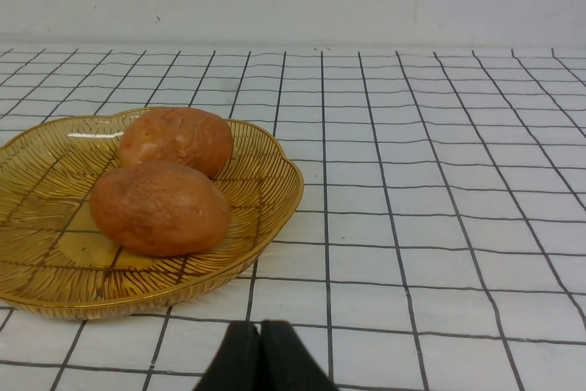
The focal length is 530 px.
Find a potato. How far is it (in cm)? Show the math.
Pixel: (158, 205)
Edges: (90, 209), (229, 209)
Apparent size = 229 − 90 = 139 px
Real size ≈ 8.9 cm
Depth = focal length × real size / apparent size = 530 × 8.9 / 139 = 33.9 cm
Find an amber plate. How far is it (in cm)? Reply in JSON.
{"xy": [16, 241], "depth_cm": 37.9}
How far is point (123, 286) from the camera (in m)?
0.342
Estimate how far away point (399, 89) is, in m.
0.606
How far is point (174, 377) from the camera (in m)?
0.284
